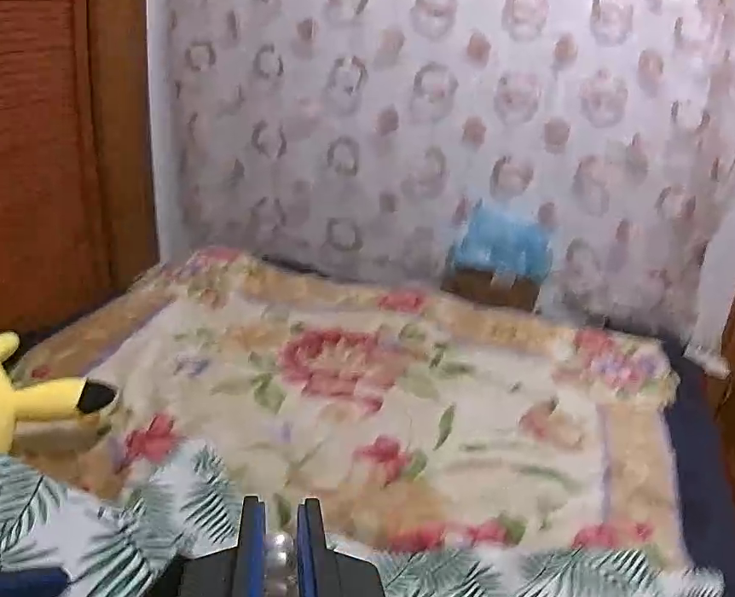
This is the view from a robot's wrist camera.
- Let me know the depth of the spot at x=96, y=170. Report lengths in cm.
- The spot at x=96, y=170 sits about 120.4 centimetres away.
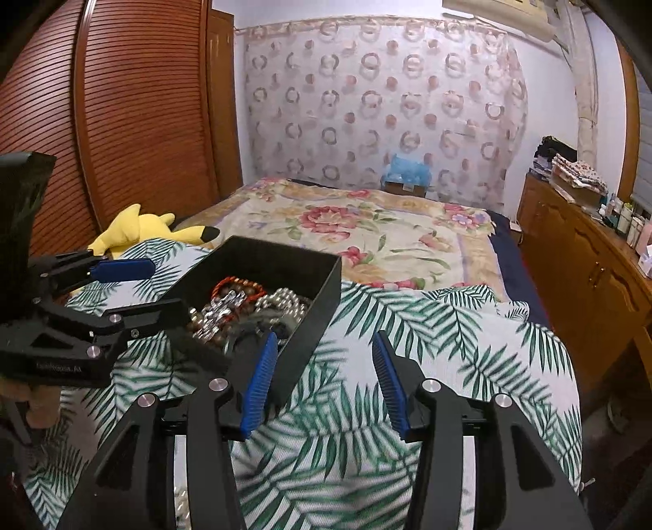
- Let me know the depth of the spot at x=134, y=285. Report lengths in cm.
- The spot at x=134, y=285 sits about 28.9 centimetres away.
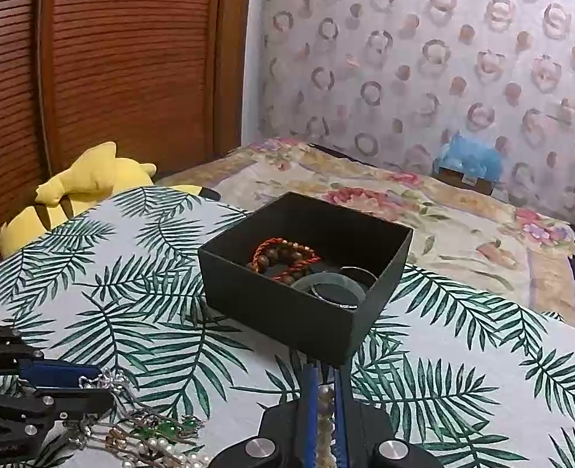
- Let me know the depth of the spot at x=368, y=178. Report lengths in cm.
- The spot at x=368, y=178 sits about 137.6 centimetres away.
